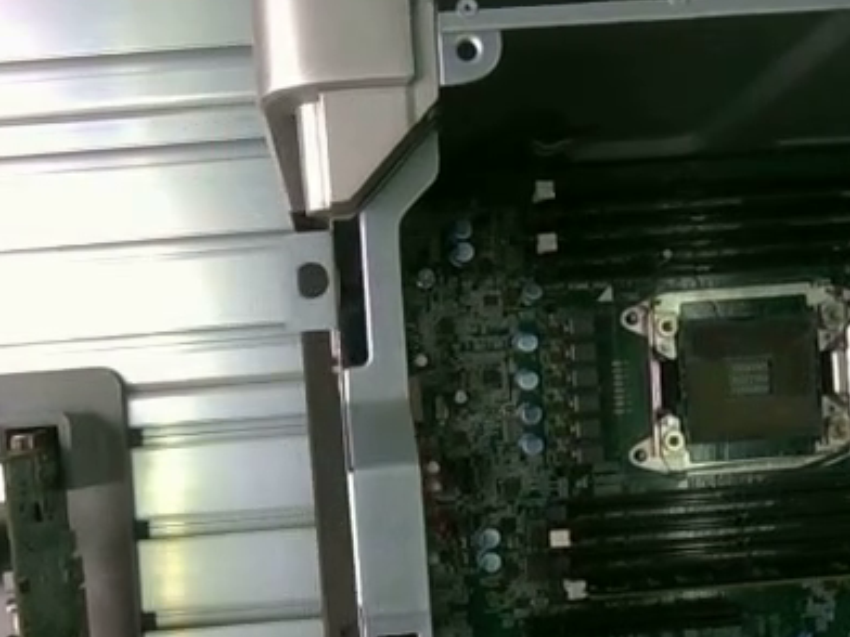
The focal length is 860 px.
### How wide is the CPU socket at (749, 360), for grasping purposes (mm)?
Around 82 mm

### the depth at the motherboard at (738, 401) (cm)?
Around 34.9 cm

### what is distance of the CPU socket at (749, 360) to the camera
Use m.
Around 0.349 m

